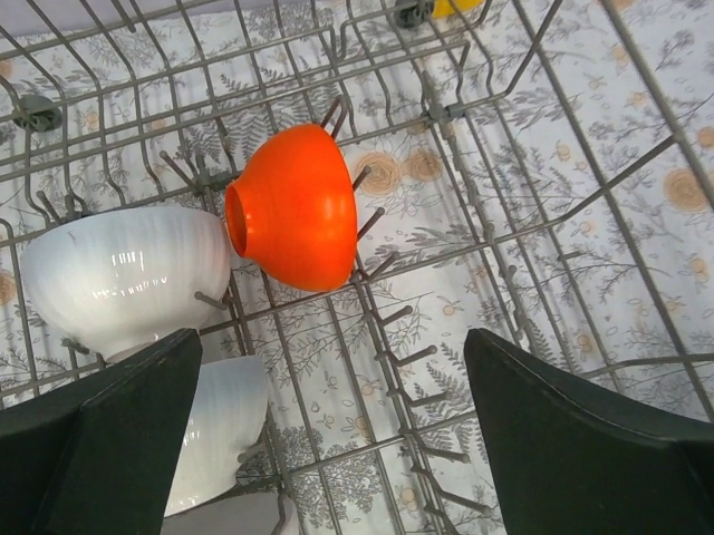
<question>Please report the distance between the lens and the surface at 514,181. [metres] A rough figure will do. Just the number.</question>
<answer>0.41</answer>
<question>the surface at 676,427 vs the surface at 195,230, which is further away</question>
<answer>surface at 195,230</answer>
<question>So how far away from us is the surface at 221,330 in this picture, in metres? A rough figure will do. Just the number.</question>
<answer>0.37</answer>
<question>How far into the scene is the surface at 565,234, counting from the camera, in metres? A rough figure will do. Just the number.</question>
<answer>0.40</answer>
<question>How far is the surface at 608,344 from where the picture was taken, in metres? A rough figure will do. Just the number.</question>
<answer>0.38</answer>
